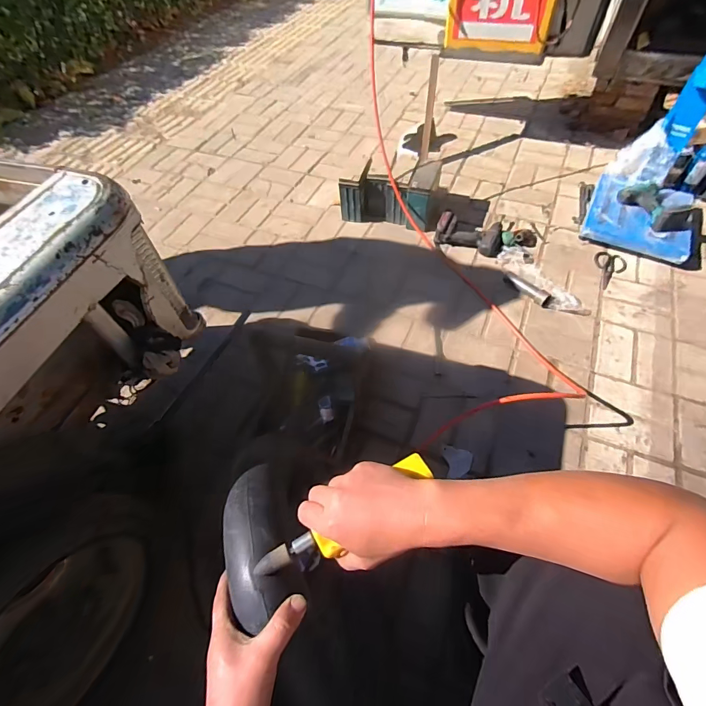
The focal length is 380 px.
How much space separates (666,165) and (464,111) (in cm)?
91.0

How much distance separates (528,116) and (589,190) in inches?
22.84

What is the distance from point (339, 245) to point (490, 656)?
118.1 centimetres

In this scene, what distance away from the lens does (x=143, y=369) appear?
0.588 meters

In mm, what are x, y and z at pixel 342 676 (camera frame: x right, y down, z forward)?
(-18, 550, 650)

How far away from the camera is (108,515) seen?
60.5cm

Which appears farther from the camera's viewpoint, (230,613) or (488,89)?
(488,89)

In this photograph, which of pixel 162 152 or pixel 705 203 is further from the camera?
pixel 162 152

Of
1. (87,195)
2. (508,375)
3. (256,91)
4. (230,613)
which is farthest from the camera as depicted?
(256,91)

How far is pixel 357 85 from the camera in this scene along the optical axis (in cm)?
202.0

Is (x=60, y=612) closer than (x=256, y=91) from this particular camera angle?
Yes

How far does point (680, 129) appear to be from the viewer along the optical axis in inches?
49.17

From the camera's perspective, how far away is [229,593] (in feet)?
1.291

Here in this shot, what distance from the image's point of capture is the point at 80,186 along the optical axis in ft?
1.586

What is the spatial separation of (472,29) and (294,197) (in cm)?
85.2

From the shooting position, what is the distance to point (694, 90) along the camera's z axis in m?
1.186

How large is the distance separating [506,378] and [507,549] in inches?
30.16

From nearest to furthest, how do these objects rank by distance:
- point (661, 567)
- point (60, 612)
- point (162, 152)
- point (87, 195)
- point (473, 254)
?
point (661, 567) < point (87, 195) < point (60, 612) < point (473, 254) < point (162, 152)

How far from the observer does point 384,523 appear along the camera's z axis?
34.5 centimetres

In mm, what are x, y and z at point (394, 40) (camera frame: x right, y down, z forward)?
(176, -1320, 1618)

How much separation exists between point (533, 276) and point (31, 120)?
104.48 inches

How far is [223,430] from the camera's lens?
3.240 feet

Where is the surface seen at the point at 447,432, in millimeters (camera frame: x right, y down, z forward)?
(232, 195, 943)
